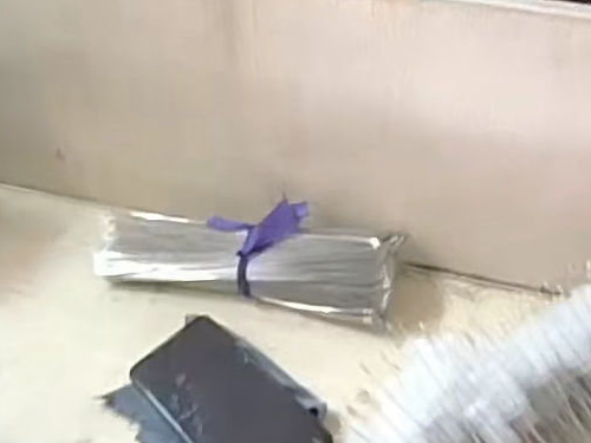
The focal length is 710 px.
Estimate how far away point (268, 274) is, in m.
0.59
